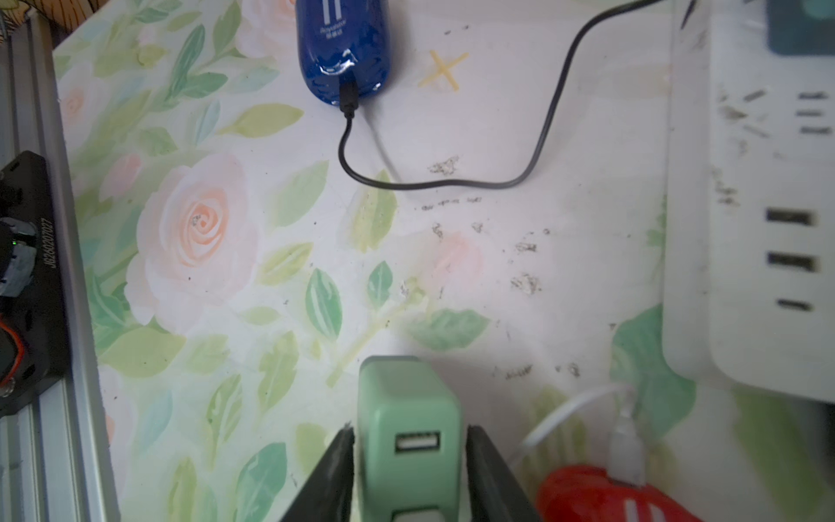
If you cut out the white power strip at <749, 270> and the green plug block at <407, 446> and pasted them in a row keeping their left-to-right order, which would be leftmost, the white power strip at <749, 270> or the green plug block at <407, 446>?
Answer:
the green plug block
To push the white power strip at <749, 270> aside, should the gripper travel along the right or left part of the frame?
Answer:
right
